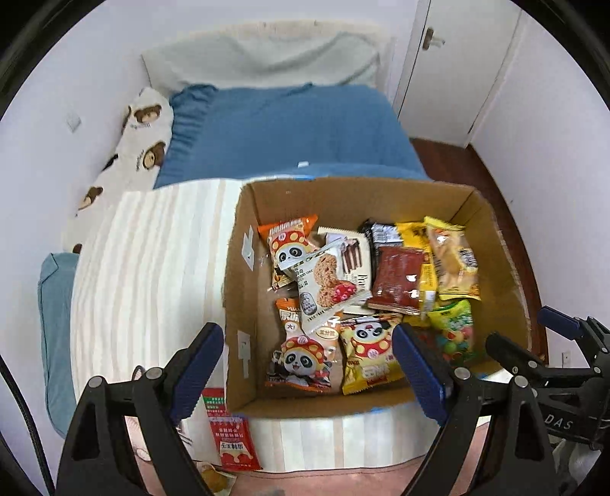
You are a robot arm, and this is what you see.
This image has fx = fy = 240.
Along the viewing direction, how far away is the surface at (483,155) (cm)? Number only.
156.5
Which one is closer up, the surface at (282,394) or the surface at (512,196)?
surface at (282,394)
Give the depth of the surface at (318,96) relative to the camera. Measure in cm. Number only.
105.5
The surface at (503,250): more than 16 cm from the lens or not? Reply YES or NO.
YES.
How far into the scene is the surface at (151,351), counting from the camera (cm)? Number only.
26.4
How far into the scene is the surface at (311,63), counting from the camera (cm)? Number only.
100.2
